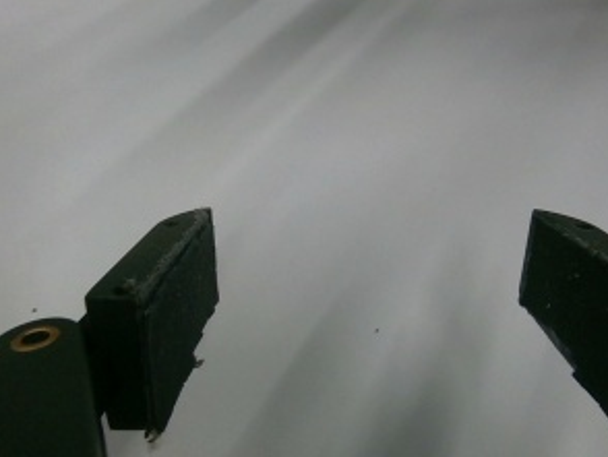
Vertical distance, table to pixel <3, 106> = 0.000 m
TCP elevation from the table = 0.037 m
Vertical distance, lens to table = 0.130 m
